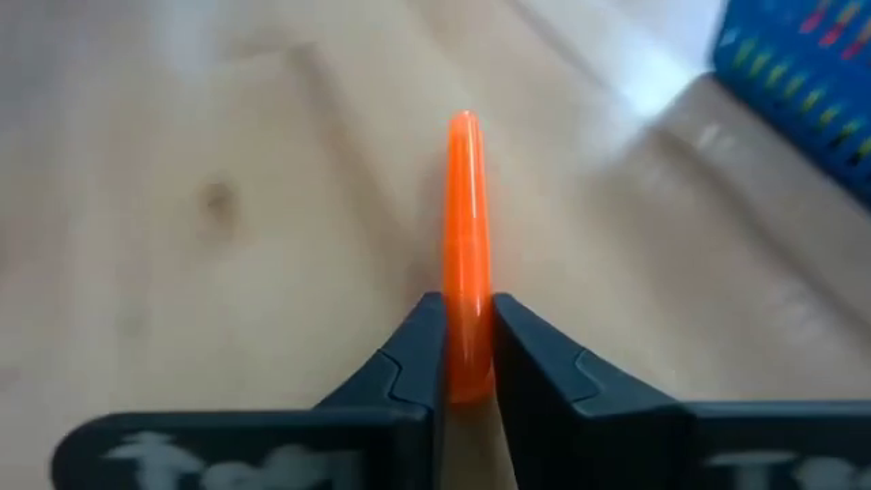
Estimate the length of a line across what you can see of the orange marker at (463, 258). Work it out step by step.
True size ≈ 1.3 cm
Endpoints: (442, 259), (490, 257)
Size in pixels = sqrt((490 - 442)^2 + (259 - 257)^2) = 48 px
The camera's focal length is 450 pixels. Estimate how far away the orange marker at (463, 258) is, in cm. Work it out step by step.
Depth = focal length * true size / size in pixels = 450 * 1.3 / 48 = 12.2 cm
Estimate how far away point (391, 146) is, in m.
0.144
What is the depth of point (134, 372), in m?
0.104
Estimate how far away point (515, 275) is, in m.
0.120
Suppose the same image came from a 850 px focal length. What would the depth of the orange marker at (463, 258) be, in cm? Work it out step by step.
Depth = focal length * true size / size in pixels = 850 * 1.3 / 48 = 23.0 cm
